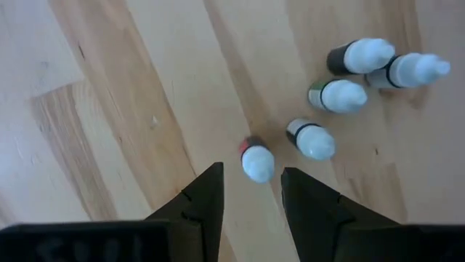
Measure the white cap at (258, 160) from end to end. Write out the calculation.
Real size ≈ 2.0 cm
Endpoints: (258, 145), (258, 182)
Size in pixels = 182 − 145 = 37 px
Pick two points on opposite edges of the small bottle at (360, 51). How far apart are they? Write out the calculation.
Real size ≈ 1.7 cm
Endpoints: (359, 39), (362, 73)
Size in pixels = √((362 − 359)² + (73 − 39)²) = 34 px
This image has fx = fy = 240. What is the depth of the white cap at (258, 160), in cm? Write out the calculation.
Distance from the camera = focal length × real size / size in pixels = 240 × 2.0 / 37 = 13.0 cm
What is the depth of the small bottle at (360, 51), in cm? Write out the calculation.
Distance from the camera = focal length × real size / size in pixels = 240 × 1.7 / 34 = 12.0 cm
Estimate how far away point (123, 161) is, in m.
0.160
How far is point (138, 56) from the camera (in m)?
0.147
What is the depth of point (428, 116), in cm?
16.2
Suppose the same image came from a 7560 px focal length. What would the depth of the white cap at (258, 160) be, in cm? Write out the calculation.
Distance from the camera = focal length × real size / size in pixels = 7560 × 2.0 / 37 = 408.6 cm
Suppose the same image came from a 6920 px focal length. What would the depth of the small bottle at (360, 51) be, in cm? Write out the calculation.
Distance from the camera = focal length × real size / size in pixels = 6920 × 1.7 / 34 = 346.0 cm
